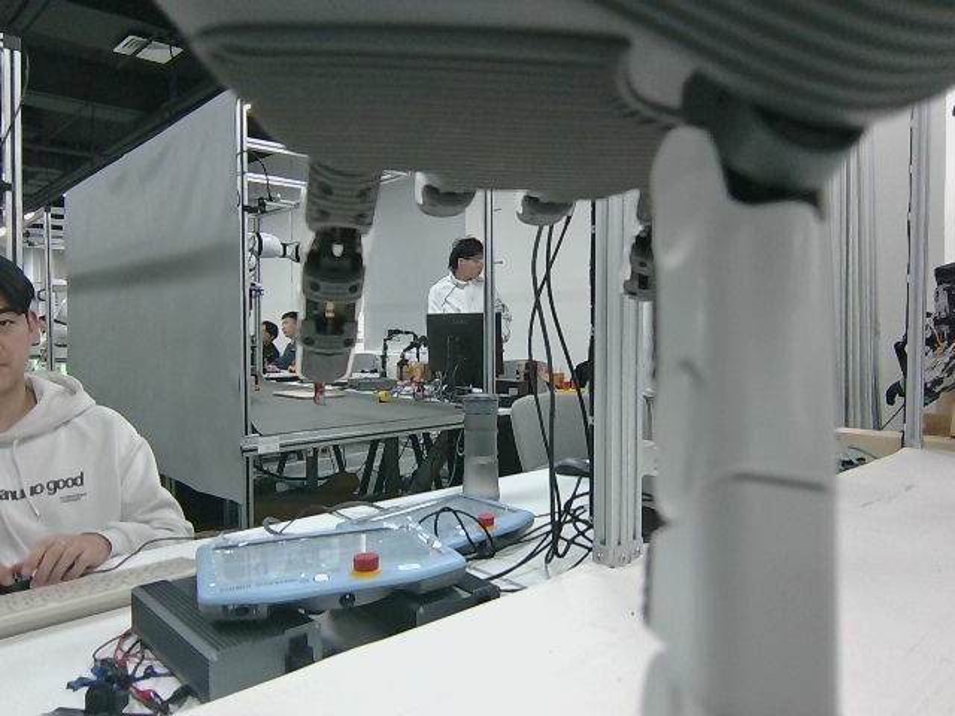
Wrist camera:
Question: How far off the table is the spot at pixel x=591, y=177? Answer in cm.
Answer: around 32.8 centimeters

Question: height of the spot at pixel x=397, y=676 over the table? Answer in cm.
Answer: around 0.0 centimeters

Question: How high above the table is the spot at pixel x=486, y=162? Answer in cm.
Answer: around 33.0 centimeters

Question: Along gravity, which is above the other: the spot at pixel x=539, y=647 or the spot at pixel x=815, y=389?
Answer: the spot at pixel x=815, y=389

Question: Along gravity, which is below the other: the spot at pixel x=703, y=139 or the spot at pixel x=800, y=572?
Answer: the spot at pixel x=800, y=572

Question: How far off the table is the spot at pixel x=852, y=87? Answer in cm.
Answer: around 33.1 centimeters

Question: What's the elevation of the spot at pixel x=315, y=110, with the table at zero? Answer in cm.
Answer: around 33.4 centimeters

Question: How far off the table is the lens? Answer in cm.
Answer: around 30.6 centimeters

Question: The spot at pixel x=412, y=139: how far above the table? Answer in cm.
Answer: around 33.2 centimeters

